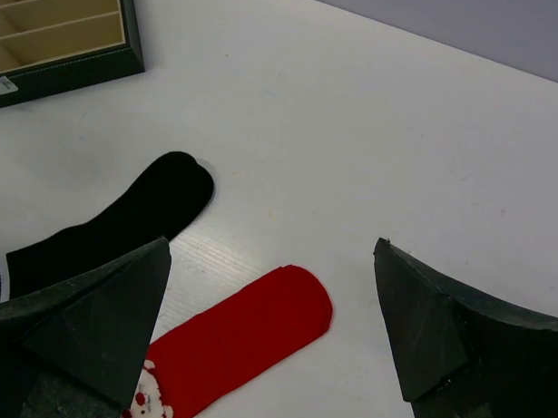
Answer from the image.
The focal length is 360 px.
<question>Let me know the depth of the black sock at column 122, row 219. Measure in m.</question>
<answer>0.406 m.</answer>
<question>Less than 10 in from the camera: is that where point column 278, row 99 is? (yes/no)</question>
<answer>No.</answer>
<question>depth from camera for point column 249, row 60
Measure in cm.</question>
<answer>48.4 cm.</answer>
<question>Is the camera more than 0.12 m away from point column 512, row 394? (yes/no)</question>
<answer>No.</answer>
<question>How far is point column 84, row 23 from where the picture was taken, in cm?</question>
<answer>46.4 cm.</answer>
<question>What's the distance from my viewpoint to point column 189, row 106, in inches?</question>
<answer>18.2 in.</answer>
